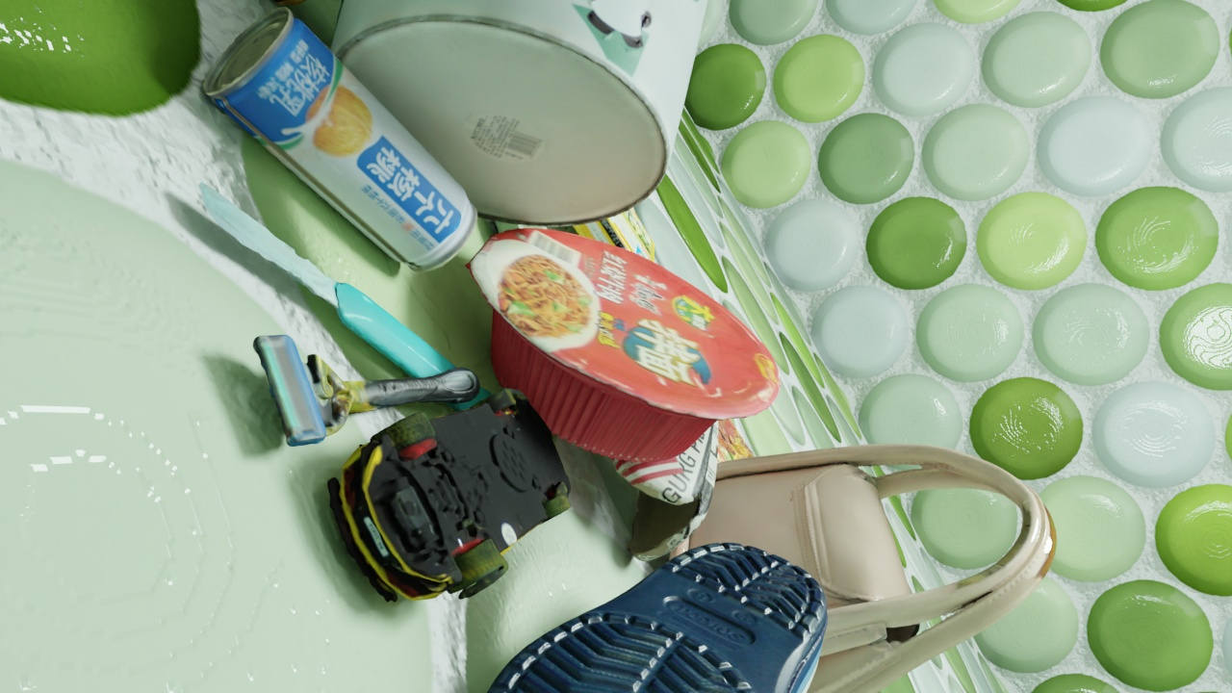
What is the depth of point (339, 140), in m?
0.405
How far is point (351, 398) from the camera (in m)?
0.365
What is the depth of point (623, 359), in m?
0.492
